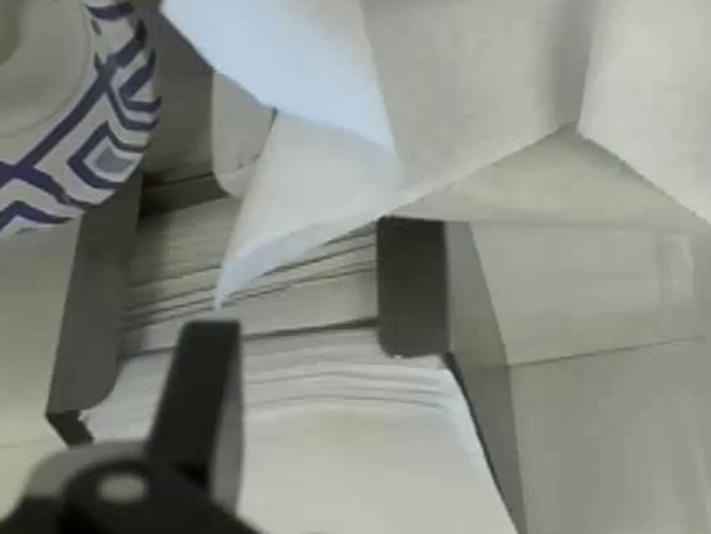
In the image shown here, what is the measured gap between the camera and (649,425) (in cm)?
55.4

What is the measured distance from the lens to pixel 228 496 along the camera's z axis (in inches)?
5.49

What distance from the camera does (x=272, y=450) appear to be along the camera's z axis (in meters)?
0.397

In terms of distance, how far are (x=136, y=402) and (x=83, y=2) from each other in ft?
0.423

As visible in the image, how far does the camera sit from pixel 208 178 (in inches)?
18.42

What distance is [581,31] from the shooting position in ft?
1.038

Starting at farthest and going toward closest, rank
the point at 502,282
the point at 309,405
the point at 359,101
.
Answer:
the point at 502,282, the point at 309,405, the point at 359,101

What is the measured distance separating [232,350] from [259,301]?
0.274 m

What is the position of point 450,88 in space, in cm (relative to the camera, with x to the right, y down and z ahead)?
(2.5, -4.8, 32.9)

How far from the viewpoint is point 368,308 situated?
0.409 meters

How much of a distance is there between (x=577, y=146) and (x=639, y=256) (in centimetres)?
18.0

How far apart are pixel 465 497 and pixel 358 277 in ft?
0.266

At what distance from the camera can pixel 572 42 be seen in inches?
12.56

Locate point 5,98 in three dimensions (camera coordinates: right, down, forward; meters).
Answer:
(-0.126, -0.061, 0.441)

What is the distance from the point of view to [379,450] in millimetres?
396

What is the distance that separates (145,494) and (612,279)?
17.00 inches

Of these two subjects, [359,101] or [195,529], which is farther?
[359,101]

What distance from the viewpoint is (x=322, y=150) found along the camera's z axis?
1.122ft

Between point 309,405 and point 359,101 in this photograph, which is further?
point 309,405

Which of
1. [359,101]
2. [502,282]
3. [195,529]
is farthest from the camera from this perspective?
[502,282]

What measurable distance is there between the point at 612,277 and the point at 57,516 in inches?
17.19

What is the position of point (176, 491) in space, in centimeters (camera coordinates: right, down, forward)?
(-1.7, 2.1, 11.6)

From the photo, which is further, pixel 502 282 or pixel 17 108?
pixel 502 282
